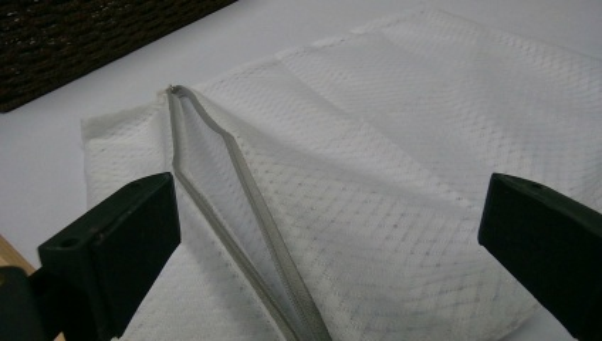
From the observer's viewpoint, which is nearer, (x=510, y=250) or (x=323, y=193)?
(x=510, y=250)

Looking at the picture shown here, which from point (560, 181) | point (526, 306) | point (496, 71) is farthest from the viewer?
point (496, 71)

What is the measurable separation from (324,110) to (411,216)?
0.112m

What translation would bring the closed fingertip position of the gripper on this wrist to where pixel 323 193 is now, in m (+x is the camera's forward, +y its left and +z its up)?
(0.065, -0.004, -0.007)

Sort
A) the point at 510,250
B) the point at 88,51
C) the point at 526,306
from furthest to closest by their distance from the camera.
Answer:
the point at 88,51 > the point at 526,306 > the point at 510,250

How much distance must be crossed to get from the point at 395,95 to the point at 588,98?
131 mm

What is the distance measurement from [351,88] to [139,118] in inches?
7.21

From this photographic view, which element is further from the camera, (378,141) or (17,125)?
(17,125)

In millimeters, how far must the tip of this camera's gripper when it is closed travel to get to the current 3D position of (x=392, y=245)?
63

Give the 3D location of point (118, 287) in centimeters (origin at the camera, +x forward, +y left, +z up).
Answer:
(6.5, 3.9, -2.5)

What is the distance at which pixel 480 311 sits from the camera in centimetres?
12.8

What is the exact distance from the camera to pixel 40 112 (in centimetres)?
29.4

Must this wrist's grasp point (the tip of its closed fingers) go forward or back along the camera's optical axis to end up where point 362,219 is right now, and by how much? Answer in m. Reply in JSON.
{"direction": "forward", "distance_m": 0.052}

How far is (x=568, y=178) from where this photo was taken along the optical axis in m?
0.173

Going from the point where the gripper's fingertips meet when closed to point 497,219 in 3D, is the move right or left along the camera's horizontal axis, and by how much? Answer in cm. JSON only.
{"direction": "right", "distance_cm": 4.7}

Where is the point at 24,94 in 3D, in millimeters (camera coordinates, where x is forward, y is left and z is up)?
(306, 275, 76)

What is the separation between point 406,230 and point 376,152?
62 mm

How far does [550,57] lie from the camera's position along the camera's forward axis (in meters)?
0.258

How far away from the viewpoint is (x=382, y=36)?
1.052 ft

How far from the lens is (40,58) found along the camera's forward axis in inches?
12.05

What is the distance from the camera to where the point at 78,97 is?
0.308 m

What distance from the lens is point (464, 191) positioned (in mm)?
175

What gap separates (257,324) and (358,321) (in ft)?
0.146

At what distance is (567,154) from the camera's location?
0.608ft

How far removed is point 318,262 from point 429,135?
12.1 cm

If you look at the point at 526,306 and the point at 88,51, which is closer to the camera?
the point at 526,306

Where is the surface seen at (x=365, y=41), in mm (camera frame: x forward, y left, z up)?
(317, -67, 132)
